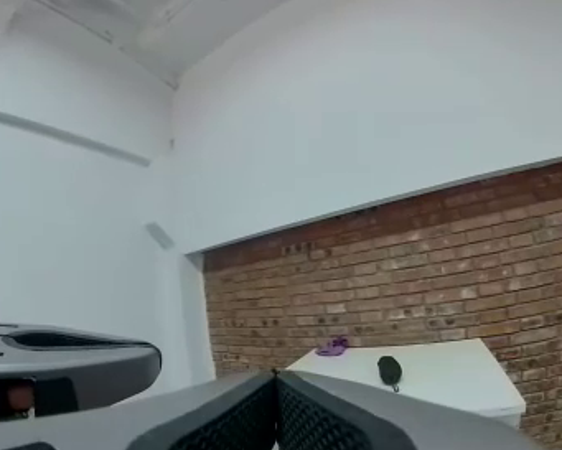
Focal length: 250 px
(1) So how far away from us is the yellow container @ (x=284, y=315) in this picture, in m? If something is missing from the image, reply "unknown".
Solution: unknown
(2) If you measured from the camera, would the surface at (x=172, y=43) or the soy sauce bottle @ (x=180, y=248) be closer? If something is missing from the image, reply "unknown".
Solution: unknown
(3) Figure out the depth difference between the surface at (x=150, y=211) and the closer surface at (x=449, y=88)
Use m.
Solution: 0.72 m
